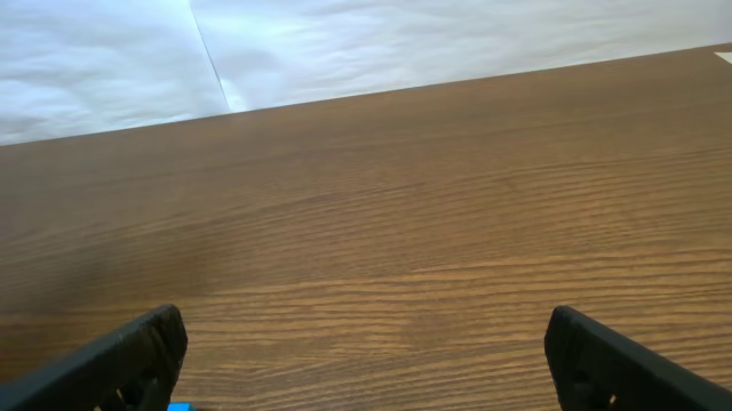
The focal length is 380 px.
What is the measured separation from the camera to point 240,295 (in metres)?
0.32

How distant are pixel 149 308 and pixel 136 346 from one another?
28.5 cm

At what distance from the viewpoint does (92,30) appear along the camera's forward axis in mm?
545

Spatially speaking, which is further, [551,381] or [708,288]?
[708,288]

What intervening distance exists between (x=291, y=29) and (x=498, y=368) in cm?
51.9

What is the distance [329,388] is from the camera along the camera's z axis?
0.25 metres

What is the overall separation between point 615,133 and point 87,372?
1.704ft

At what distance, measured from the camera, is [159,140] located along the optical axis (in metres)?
0.59

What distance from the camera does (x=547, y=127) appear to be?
46.5cm

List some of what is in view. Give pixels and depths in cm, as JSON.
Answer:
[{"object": "white sheet", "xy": [343, 46], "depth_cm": 56.8}]

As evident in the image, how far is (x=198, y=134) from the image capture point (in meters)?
0.59

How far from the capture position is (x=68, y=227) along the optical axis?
1.436 feet

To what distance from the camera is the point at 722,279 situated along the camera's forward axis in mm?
273

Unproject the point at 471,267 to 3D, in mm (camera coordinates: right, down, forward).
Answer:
(90, 49, 312)

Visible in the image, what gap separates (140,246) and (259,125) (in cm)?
26.5

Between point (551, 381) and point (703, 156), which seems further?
point (703, 156)

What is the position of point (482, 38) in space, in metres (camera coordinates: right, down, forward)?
(0.179, -0.261, 0.566)

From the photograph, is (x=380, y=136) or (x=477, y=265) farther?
(x=380, y=136)
